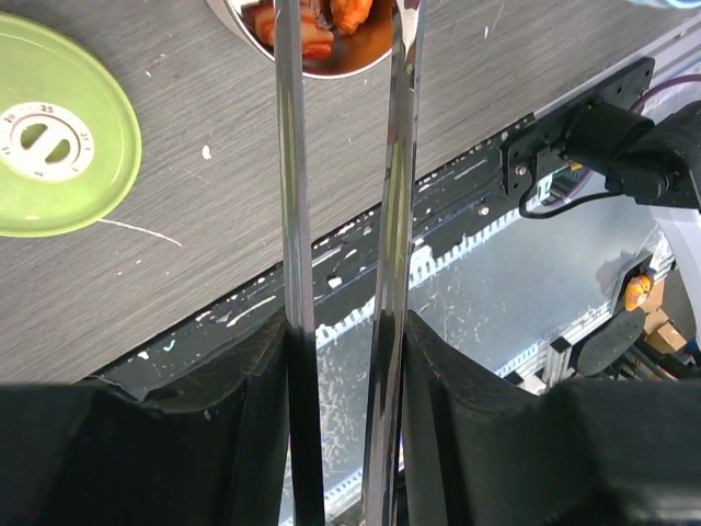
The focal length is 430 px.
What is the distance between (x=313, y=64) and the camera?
22.5 centimetres

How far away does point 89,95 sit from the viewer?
222 mm

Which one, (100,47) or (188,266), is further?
(188,266)

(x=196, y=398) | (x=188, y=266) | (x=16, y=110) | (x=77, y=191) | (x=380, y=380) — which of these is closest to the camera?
(x=196, y=398)

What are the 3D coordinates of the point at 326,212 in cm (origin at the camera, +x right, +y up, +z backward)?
(-2.0, 4.4, -36.1)

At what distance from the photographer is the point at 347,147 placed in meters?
0.335

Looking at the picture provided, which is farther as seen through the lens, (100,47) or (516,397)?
(100,47)

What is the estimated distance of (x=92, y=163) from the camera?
24.1 cm

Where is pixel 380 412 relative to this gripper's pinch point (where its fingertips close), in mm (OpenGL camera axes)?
(10, -24, 30)

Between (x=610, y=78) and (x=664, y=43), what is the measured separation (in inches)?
3.14

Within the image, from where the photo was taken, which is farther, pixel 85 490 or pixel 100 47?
pixel 100 47

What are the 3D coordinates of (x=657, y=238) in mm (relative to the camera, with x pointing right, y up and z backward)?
(545, 47, -756)

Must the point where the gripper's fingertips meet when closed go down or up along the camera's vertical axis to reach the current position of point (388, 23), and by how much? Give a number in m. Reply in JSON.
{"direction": "up", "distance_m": 0.152}

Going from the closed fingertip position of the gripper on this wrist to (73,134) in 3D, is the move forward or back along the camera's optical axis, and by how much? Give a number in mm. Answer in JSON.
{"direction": "forward", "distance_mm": 80}

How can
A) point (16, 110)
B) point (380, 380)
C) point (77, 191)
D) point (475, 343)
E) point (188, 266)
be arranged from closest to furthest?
point (380, 380)
point (16, 110)
point (77, 191)
point (188, 266)
point (475, 343)

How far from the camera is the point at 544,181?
49.3 centimetres

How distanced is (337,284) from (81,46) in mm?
271

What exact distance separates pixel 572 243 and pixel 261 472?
0.627 meters

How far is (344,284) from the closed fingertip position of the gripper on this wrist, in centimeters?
27.2

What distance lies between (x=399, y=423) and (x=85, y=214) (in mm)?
230

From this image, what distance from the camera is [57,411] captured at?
0.109 feet

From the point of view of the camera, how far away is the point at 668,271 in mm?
897

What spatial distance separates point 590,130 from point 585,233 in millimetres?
238

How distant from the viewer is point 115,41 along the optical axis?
0.225m

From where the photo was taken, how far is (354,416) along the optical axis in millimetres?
578

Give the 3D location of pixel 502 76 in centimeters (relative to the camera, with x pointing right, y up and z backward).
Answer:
(13.1, 16.3, -37.0)

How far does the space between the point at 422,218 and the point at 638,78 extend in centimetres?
28.1
